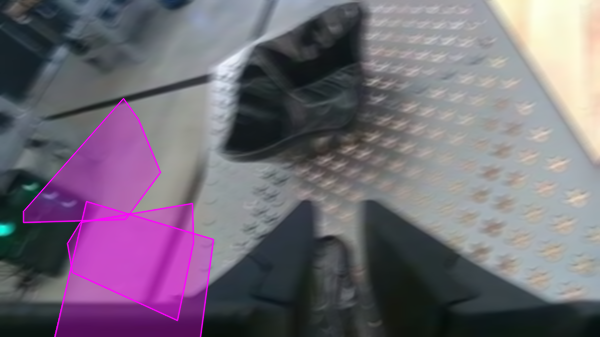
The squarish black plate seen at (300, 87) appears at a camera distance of 0.3 m.
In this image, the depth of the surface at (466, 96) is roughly 0.2 m.
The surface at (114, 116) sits 3.1 m from the camera.
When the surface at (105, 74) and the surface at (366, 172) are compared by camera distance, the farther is the surface at (105, 74).
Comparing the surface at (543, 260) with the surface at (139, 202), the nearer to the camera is the surface at (543, 260).
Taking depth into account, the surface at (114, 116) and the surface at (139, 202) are 1.1 m apart.
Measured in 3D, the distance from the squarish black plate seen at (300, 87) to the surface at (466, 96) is 0.1 m.
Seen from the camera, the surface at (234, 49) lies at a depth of 2.5 m.
